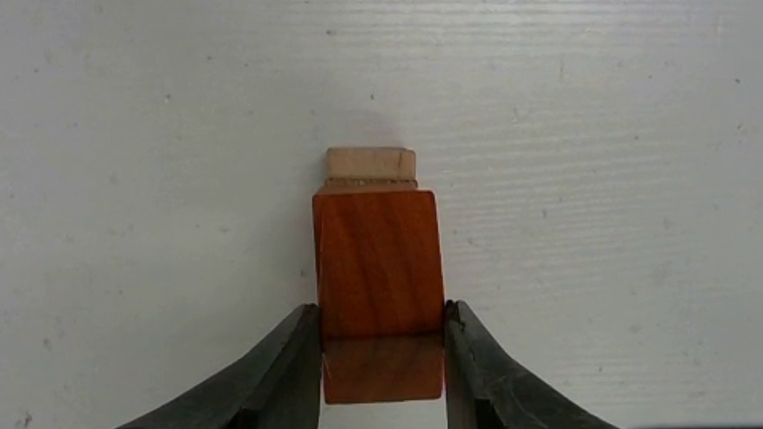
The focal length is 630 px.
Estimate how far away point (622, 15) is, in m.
0.238
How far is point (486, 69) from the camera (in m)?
0.238
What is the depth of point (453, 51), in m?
0.236
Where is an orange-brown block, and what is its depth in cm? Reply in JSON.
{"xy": [376, 238], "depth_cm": 16.3}
